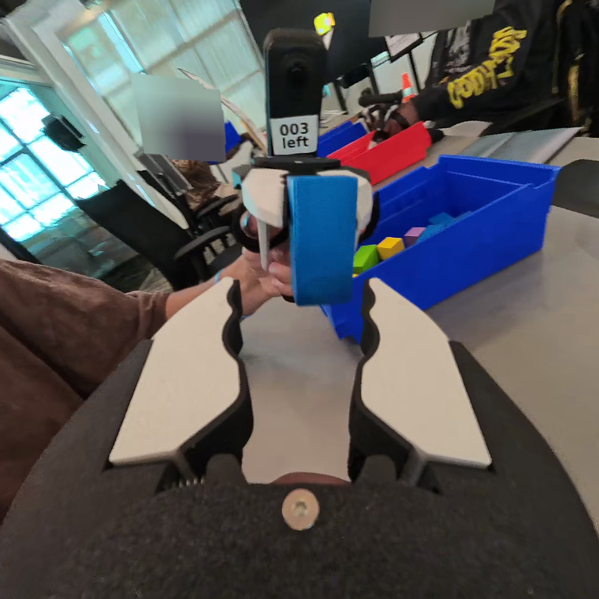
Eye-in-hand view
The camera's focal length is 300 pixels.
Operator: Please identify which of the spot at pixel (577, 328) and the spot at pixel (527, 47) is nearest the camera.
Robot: the spot at pixel (577, 328)
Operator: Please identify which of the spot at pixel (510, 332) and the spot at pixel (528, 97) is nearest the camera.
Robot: the spot at pixel (510, 332)
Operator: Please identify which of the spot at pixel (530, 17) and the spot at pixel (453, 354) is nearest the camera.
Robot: the spot at pixel (453, 354)
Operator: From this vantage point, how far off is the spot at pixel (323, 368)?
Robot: 391 mm
